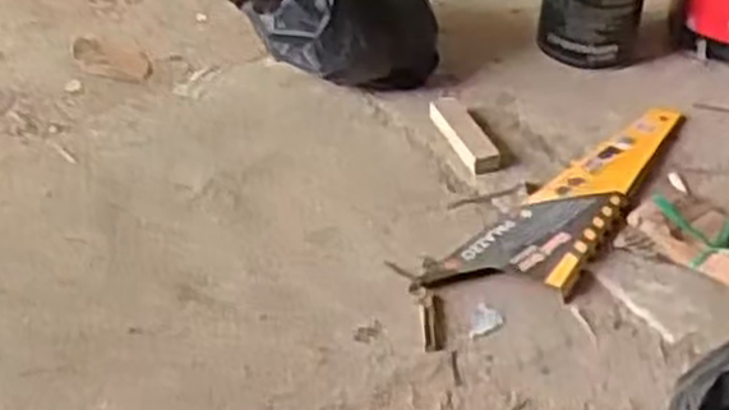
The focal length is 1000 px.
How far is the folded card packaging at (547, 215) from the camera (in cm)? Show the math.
Edge pixels: (422, 287), (678, 112)
Actual size ≈ 27.6 cm
Size in the image = √((678 − 422)² + (287 − 112)²) = 310 px
Distance = focal length × actual size ÷ size in the image = 1000 × 27.6 ÷ 310 = 89.0 cm
